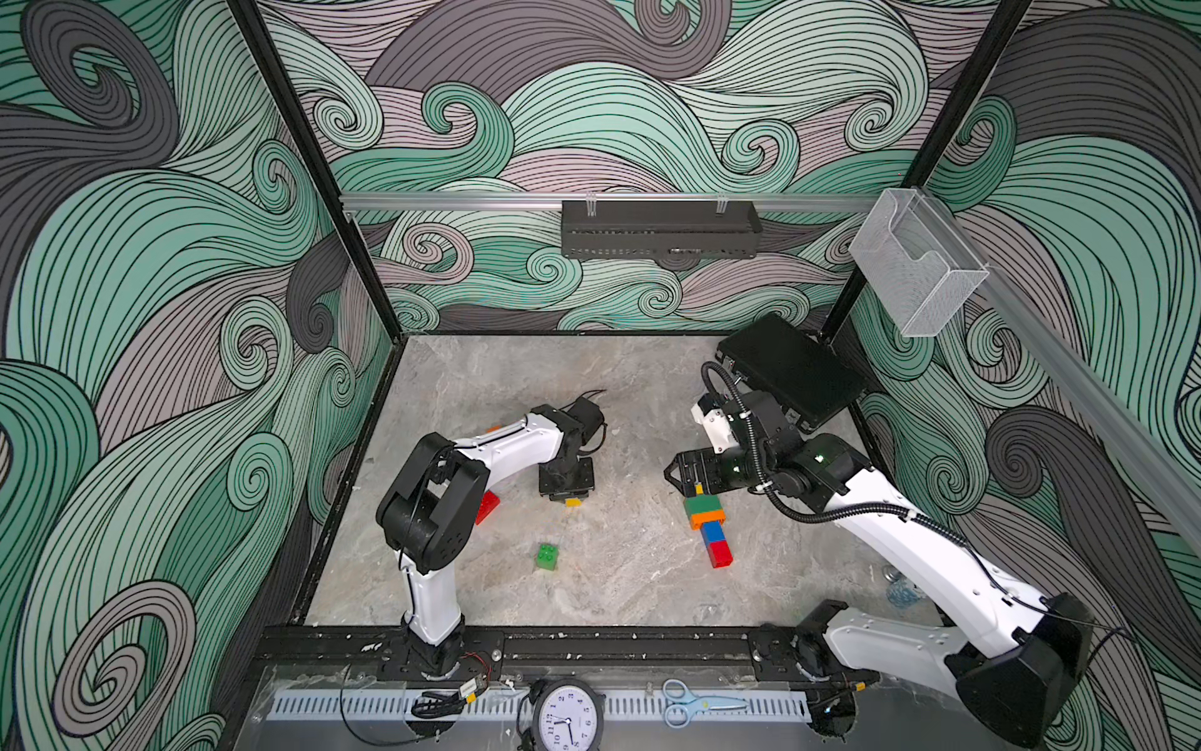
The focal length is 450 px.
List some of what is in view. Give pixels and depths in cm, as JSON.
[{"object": "blue square lego brick", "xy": [712, 531], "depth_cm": 87.3}, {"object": "orange long lego brick", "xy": [696, 521], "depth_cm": 88.2}, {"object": "green square lego brick", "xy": [547, 554], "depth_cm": 82.4}, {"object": "red square lego brick", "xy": [720, 557], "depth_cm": 83.3}, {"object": "black base rail", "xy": [689, 652], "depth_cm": 76.1}]
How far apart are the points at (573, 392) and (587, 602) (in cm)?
47.3
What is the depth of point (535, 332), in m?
1.270
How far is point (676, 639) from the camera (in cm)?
77.2
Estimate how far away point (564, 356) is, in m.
1.198
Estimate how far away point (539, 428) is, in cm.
64.5
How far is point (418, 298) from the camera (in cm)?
120.2
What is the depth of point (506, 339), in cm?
122.1
